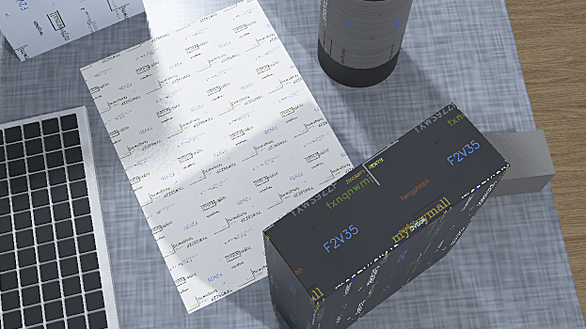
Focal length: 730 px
<question>the depth at the spot at pixel (550, 136) in millimetres?</question>
<answer>About 1588 millimetres</answer>
<question>Identify the one closer to the camera: the keyboard at (40, 261) or the box at (378, 226).</question>
<answer>The box</answer>
<question>Tell me the distance between the camera and the spot at pixel (346, 60). Use millimetres.</question>
<answer>About 734 millimetres</answer>
